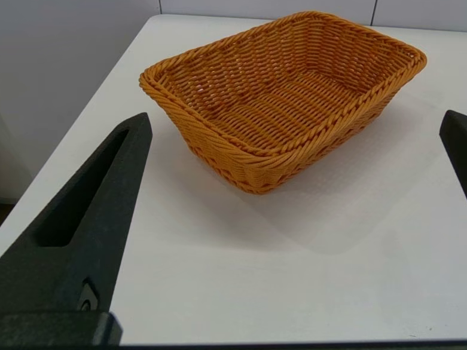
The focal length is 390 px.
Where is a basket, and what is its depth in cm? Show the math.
Position in the image: (266, 95)
Edge pixels: (254, 27), (334, 148)
Apparent span = √((334 − 254)² + (148 − 27)²) = 145 px
Physical span ≈ 18.1 cm
Distance = focal length × physical span ÷ apparent span = 390 × 18.1 ÷ 145 = 48.7 cm
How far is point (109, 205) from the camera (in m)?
0.09
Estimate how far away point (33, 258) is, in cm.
7.0
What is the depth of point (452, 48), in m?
0.68
